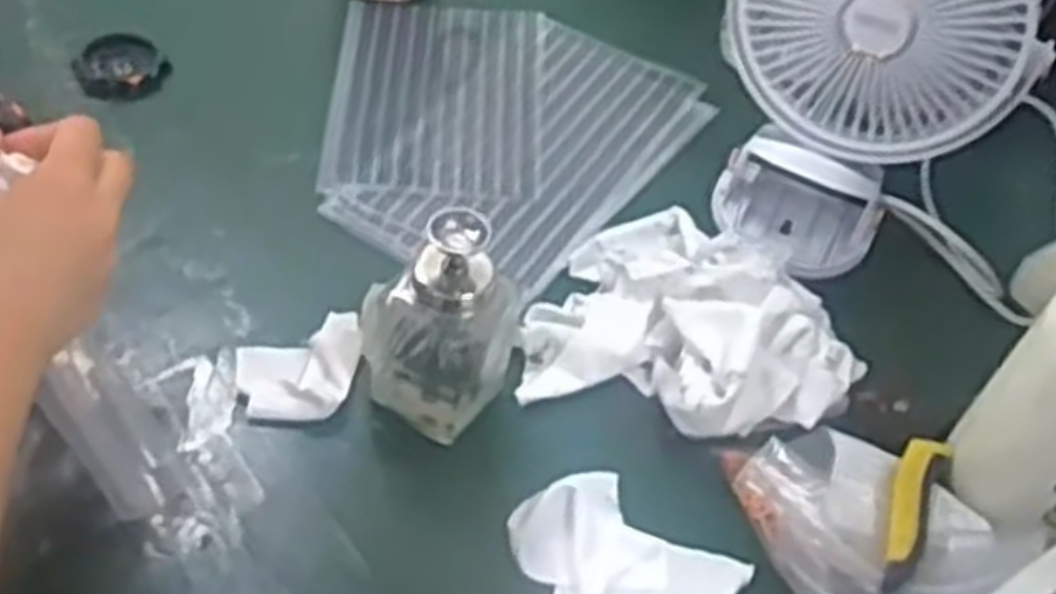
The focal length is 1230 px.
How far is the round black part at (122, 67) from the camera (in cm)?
77.5
